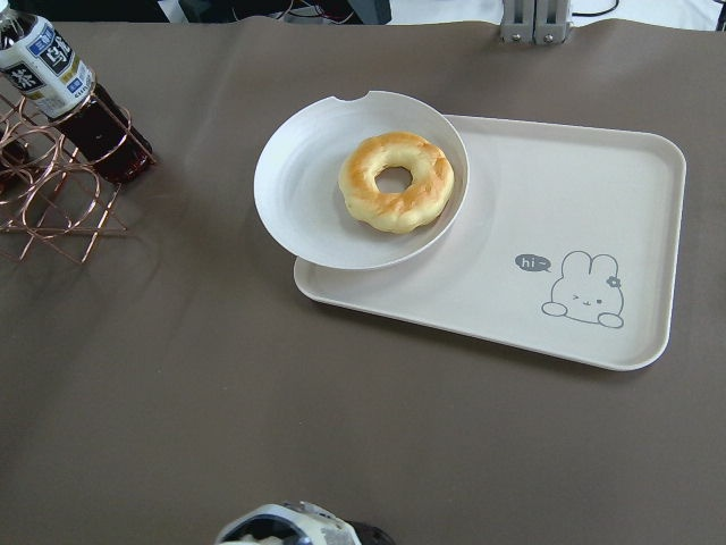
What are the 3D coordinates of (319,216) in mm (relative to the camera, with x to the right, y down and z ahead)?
(-43, -52, 498)

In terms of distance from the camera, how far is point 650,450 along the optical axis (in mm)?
358

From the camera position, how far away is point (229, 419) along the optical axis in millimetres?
439

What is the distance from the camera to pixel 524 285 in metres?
0.43

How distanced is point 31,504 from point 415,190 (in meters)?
0.43

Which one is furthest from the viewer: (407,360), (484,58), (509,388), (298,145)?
(484,58)

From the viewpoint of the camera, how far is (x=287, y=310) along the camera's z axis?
47.4cm

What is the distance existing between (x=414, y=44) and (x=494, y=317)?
13.53 inches

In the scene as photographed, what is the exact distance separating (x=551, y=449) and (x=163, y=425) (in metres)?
0.32

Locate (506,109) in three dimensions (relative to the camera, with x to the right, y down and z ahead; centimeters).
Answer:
(14.1, -16.0, 52.2)

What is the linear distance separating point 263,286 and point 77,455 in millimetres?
216

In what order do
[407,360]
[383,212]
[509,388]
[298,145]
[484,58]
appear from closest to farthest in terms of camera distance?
[509,388] → [407,360] → [383,212] → [298,145] → [484,58]

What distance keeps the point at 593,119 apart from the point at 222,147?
15.27 inches

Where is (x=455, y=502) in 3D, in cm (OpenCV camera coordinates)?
(6.4, 16.4, 37.1)

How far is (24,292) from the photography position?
1.832 ft

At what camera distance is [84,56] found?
2.449ft

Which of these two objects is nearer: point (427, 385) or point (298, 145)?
point (427, 385)

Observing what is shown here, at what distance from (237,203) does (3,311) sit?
273mm

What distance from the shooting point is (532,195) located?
47.0cm

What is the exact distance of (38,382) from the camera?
1.644 feet

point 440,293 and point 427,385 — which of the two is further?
point 440,293

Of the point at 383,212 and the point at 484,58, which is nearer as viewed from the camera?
the point at 383,212

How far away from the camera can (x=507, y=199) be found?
47.4 cm
